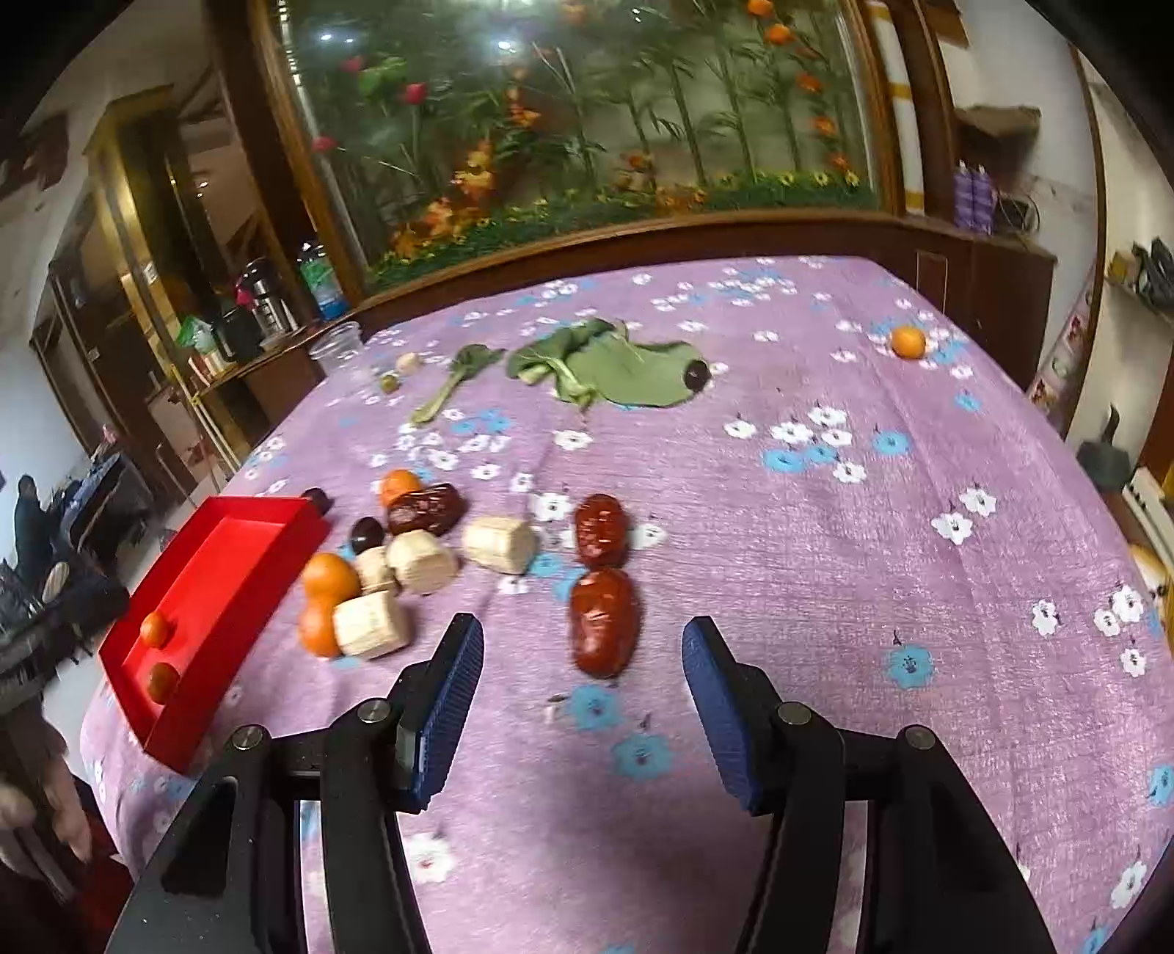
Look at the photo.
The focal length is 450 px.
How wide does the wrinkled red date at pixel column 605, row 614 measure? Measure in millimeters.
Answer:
29 millimeters
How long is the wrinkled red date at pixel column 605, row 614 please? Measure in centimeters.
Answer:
4.8 centimeters
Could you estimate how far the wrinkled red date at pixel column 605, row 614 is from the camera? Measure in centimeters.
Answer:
18.1 centimeters
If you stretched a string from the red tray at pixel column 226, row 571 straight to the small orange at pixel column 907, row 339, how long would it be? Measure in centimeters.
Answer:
64.7 centimeters
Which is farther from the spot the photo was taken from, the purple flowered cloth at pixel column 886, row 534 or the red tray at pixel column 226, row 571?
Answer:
the red tray
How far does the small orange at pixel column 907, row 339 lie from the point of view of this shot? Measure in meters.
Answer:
0.294 meters
